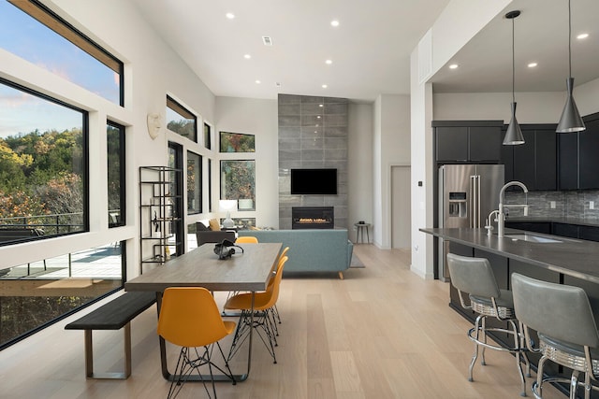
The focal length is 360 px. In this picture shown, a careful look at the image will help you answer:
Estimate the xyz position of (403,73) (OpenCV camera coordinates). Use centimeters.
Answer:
(200, -242, 698)

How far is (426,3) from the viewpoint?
4418mm

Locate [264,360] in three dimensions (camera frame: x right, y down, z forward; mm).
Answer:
(-269, 1234, 2797)

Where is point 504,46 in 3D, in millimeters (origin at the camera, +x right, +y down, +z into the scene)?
(2305, -1722, 4094)

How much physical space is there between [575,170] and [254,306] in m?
5.46

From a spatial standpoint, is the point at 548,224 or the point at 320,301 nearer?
the point at 320,301

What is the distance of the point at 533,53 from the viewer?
14.3ft

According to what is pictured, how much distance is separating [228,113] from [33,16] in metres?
6.27

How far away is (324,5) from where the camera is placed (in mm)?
4555

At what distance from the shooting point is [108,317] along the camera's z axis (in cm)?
254

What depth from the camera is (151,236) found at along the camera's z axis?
5.52 m

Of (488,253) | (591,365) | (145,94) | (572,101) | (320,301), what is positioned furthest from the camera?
(145,94)

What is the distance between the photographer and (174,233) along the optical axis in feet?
22.6

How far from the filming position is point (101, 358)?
2.83 meters

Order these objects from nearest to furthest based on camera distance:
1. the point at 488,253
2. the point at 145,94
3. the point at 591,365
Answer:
the point at 591,365 → the point at 488,253 → the point at 145,94

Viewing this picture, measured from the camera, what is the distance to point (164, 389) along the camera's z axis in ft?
7.79

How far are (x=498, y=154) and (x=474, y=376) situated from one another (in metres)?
3.87

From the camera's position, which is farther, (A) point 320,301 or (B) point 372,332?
(A) point 320,301

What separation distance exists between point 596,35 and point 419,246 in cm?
336

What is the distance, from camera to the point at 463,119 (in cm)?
588

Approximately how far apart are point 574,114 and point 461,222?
2.75 metres

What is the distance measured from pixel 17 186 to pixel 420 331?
150 inches

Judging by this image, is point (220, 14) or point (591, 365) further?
point (220, 14)
